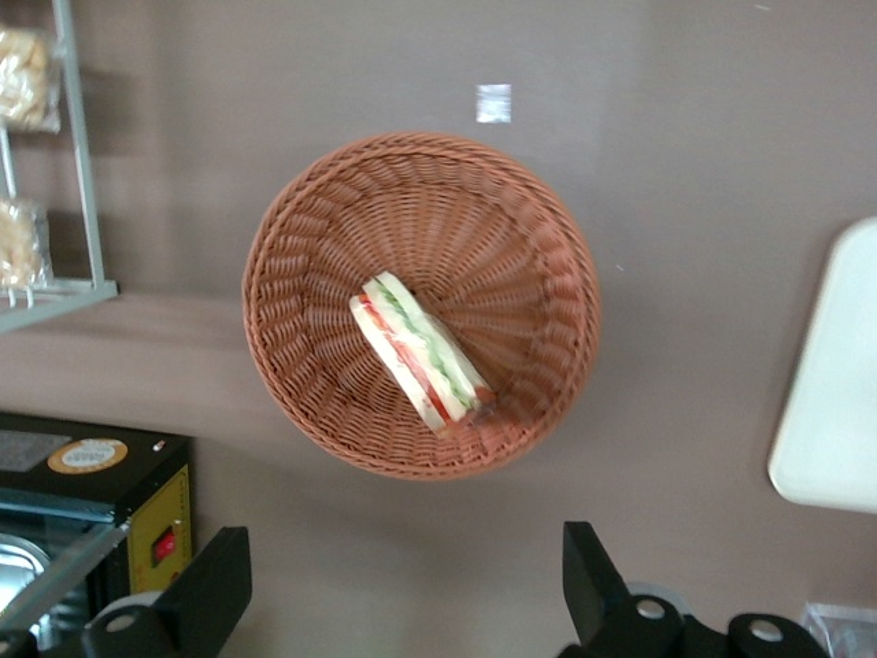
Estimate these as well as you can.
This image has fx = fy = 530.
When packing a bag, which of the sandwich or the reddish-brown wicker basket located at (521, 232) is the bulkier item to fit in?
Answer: The reddish-brown wicker basket
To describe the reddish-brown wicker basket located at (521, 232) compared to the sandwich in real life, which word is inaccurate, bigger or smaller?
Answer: Smaller
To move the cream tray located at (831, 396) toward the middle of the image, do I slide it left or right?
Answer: Left
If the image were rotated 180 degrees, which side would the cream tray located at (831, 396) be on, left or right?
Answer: Left
